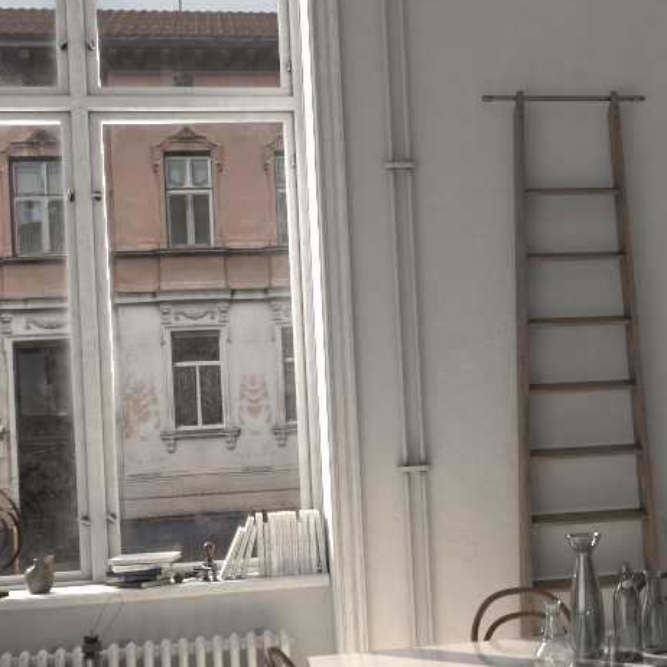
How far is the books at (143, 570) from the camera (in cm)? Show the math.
Opposite edges: (106, 572), (173, 572)
Real size ~ 26.1 cm
Size in the image = 173 - 106 = 67 px
Focal length ~ 1280 px
Depth = focal length * real size / size in the image = 1280 * 26.1 / 67 = 498.6 cm
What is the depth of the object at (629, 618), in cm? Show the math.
Opposite edges: (624, 561), (629, 661)
Real size ~ 31.1 cm
Size in the image = sqrt((629 - 624)**2 + (661 - 561)**2) = 100 px
Depth = focal length * real size / size in the image = 1280 * 31.1 / 100 = 398.1 cm
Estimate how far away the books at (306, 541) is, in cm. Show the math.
Opposite edges: (301, 509), (306, 574)
Real size ~ 26.4 cm
Size in the image = sqrt((306 - 301)**2 + (574 - 509)**2) = 65 px
Depth = focal length * real size / size in the image = 1280 * 26.4 / 65 = 519.9 cm
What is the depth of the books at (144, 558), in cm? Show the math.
Opposite edges: (108, 561), (180, 557)
Real size ~ 28.5 cm
Size in the image = sqrt((180 - 108)**2 + (561 - 557)**2) = 72 px
Depth = focal length * real size / size in the image = 1280 * 28.5 / 72 = 506.7 cm
